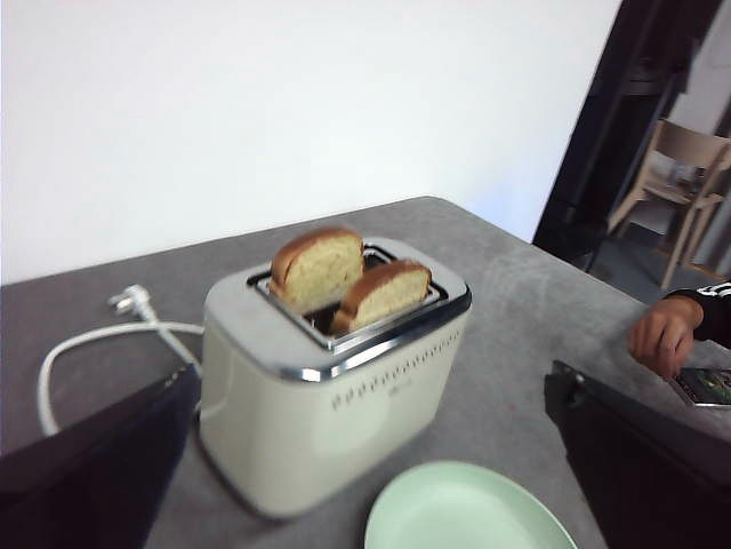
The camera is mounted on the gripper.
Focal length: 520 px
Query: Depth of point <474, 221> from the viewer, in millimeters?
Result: I'd say 1162 mm.
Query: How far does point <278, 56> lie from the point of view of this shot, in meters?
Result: It's roughly 0.79 m from the lens.
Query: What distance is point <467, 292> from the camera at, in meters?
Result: Around 0.52 m.
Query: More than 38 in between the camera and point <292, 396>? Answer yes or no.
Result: no
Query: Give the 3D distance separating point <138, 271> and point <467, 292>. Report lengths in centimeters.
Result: Around 50 cm, point to point.
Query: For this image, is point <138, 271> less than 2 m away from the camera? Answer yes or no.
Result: yes
